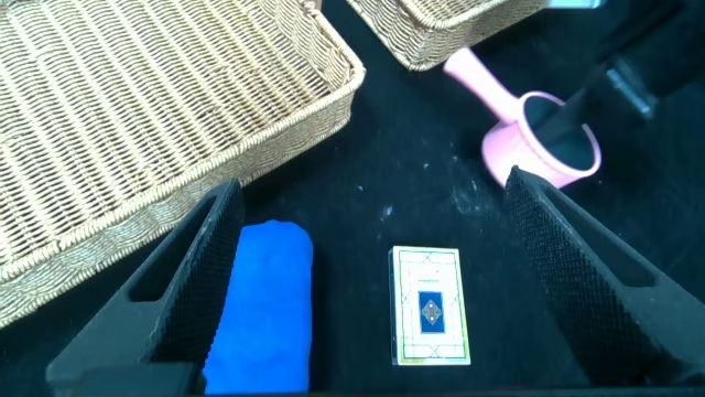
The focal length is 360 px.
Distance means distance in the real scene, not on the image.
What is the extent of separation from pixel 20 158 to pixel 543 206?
1.279 feet

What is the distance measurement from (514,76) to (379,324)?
1.127 ft

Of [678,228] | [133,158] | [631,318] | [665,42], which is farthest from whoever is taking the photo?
[678,228]

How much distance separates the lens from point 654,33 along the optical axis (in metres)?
0.246

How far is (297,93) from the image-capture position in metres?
0.371

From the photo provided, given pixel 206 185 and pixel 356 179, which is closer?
pixel 206 185

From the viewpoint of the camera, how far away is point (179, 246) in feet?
0.291

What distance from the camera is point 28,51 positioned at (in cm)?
33.9

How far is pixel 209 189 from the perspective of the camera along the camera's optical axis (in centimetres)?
28.6

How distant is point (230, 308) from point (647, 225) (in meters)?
0.436

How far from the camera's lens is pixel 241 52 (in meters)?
0.379

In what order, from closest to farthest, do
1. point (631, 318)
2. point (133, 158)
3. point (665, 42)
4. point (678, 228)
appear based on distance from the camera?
point (631, 318), point (665, 42), point (133, 158), point (678, 228)

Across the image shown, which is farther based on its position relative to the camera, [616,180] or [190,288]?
[616,180]

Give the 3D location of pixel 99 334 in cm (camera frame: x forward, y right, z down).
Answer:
(6.7, -4.6, 2.6)

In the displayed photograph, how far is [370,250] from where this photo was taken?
0.322m

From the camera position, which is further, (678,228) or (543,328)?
(678,228)

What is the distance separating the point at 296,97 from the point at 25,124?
0.243 metres

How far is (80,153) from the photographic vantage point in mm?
310

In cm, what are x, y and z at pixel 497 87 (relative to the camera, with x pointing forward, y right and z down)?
(30.1, 12.9, -9.3)

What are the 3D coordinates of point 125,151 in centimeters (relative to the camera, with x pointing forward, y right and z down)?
(31.8, -19.8, -4.1)

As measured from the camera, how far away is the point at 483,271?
0.332 meters

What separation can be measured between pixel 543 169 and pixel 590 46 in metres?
0.323

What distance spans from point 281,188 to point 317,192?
0.034 metres
